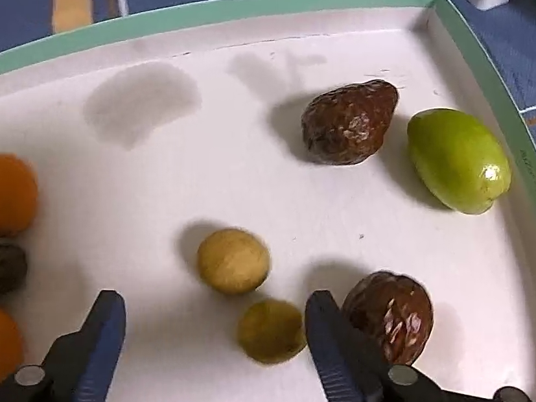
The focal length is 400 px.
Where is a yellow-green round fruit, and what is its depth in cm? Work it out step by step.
Pixel: (233, 262)
Edges: (197, 261), (269, 261)
Apparent size = 269 - 197 = 72 px
True size ≈ 2.6 cm
Depth = focal length * true size / apparent size = 400 * 2.6 / 72 = 14.4 cm
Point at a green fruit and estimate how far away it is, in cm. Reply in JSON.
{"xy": [457, 157], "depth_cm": 13.4}
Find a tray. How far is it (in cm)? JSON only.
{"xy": [157, 128], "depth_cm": 18.5}
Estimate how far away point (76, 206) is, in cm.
17.3
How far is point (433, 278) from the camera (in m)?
0.146
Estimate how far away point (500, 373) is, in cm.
12.6
